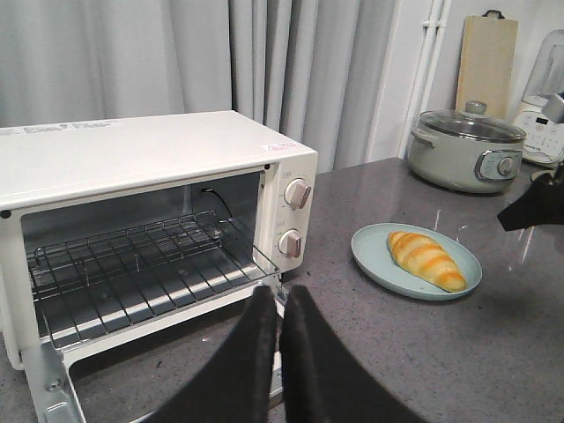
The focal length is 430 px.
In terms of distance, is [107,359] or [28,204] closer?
[28,204]

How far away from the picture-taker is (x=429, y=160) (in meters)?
1.01

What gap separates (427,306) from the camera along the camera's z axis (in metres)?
0.61

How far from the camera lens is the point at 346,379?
0.236ft

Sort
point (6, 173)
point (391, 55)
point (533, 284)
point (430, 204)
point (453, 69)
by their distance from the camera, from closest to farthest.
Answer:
point (6, 173), point (533, 284), point (430, 204), point (391, 55), point (453, 69)

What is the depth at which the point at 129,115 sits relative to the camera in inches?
27.48

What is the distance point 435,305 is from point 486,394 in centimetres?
14.5

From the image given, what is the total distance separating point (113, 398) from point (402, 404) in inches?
17.28

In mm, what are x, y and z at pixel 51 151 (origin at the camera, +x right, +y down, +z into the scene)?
(-239, -44, 453)

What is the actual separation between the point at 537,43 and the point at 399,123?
0.51 m

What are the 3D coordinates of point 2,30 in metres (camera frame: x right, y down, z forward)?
(-0.364, -0.212, 0.568)

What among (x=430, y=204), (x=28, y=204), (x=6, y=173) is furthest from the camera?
(x=430, y=204)

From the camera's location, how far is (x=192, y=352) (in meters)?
0.49

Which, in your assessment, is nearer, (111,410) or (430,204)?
(111,410)

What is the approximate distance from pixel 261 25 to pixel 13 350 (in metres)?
0.61

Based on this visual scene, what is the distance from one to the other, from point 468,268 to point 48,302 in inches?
23.27

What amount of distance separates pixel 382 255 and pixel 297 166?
0.28 meters

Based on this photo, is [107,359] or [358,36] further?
[358,36]

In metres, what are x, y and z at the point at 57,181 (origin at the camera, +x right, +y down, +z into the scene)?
(-0.200, -0.010, 0.390)

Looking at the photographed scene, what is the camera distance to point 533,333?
0.58 metres

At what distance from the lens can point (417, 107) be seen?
3.736 ft

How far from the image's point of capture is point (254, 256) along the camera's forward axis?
582mm

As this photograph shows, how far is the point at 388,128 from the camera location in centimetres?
111.2
